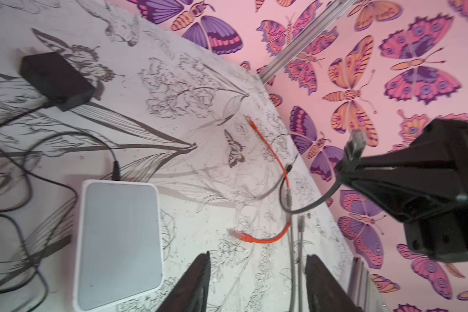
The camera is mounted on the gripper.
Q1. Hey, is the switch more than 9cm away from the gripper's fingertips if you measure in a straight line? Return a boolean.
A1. True

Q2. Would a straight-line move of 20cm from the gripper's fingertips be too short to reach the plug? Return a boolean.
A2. False

